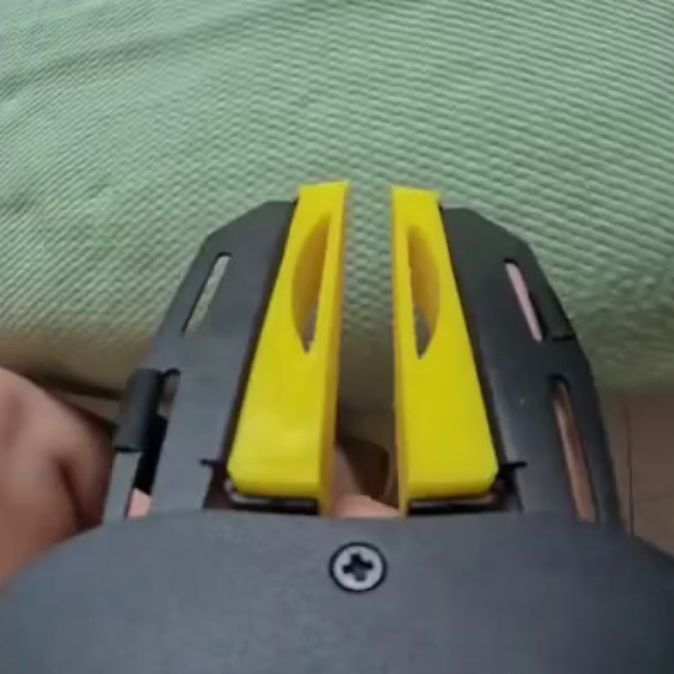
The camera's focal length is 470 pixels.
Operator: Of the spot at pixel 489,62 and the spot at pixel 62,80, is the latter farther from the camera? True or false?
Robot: True.
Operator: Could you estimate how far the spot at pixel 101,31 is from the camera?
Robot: 31.0 cm.
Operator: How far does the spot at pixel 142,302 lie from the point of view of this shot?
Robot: 30.5 cm.
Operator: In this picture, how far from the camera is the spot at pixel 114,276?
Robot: 30.7 cm.
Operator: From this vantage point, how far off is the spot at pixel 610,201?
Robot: 22.9 cm.
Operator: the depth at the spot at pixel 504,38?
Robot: 23.9 cm.
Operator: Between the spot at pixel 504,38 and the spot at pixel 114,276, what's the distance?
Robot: 30.1 cm.
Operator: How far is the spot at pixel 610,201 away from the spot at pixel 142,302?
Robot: 29.6 cm.
